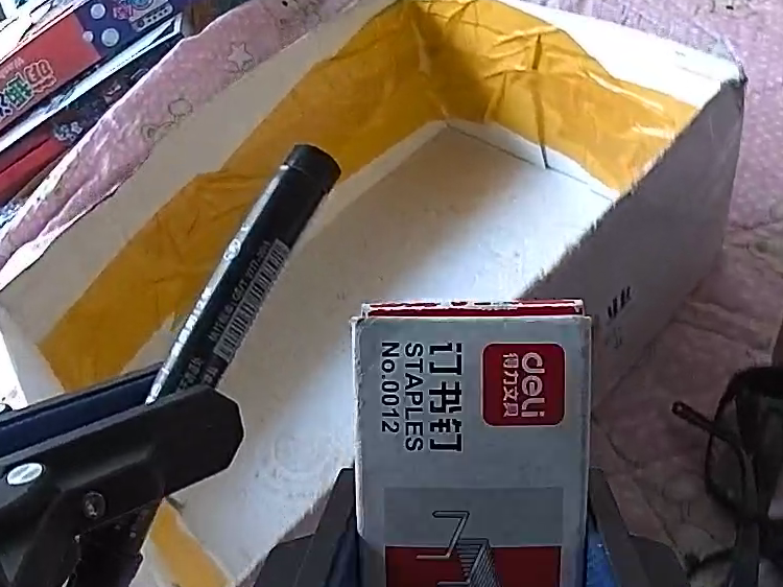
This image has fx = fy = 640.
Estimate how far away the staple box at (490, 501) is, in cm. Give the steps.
Actual span: about 3.7 cm
Opposite edges: (357, 501), (586, 501)
Span in pixels = 586 - 357 = 229 px
Depth = focal length * actual span / span in pixels = 640 * 3.7 / 229 = 10.3 cm
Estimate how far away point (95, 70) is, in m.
0.544
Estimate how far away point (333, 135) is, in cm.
38.2
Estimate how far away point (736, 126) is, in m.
0.254
